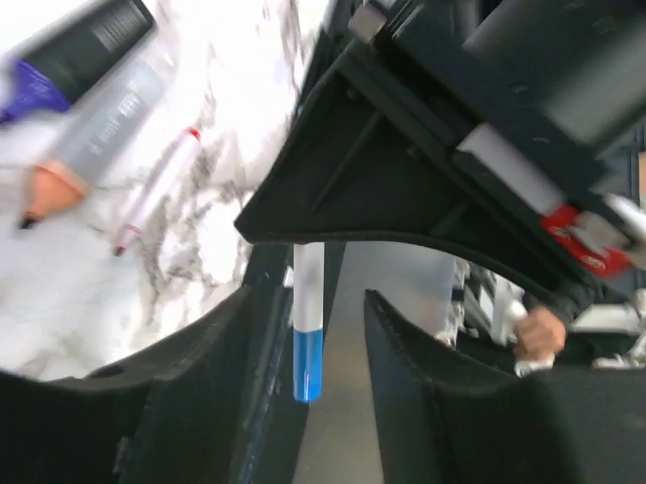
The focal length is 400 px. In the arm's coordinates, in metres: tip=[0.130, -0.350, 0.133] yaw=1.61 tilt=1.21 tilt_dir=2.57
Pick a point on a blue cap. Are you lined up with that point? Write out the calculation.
Blue cap: pixel (308, 343)
Where the gripper would land if it went straight down: (132, 281)
Gap right in the image ≈ 0.010 m
Gap up in the image ≈ -0.020 m
Image right, in the arm's axes = (cos(yaw), sin(yaw)) = (cos(1.61), sin(1.61)) = (-0.039, 0.999)
Image up, in the arm's axes = (-sin(yaw), cos(yaw)) = (-0.999, -0.039)
Move = gap right × image right + gap up × image up = 0.010 × (-0.039, 0.999) + (-0.020) × (-0.999, -0.039) = (0.020, 0.011) m
Goal = tip + move = (0.130, -0.350) + (0.020, 0.011) = (0.150, -0.339) m
Length of the move = √(0.020² + 0.011²) = 0.023 m
Lined up (within 0.02 m)? 0.023 ≥ 0.02, so no
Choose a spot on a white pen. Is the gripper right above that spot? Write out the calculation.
White pen: pixel (187, 148)
Where the gripper would land if it went straight down: (132, 281)
Gap right in the image ≈ 0.029 m
Gap up in the image ≈ 0.077 m
Image right, in the arm's axes = (cos(yaw), sin(yaw)) = (cos(1.61), sin(1.61)) = (-0.039, 0.999)
Image up, in the arm's axes = (-sin(yaw), cos(yaw)) = (-0.999, -0.039)
Move = gap right × image right + gap up × image up = 0.029 × (-0.039, 0.999) + 0.077 × (-0.999, -0.039) = (-0.078, 0.026) m
Goal = tip + move = (0.130, -0.350) + (-0.078, 0.026) = (0.052, -0.324) m
Length of the move = √((-0.078)² + 0.026²) = 0.082 m
Lined up (within 0.02 m)? 0.082 ≥ 0.02, so no
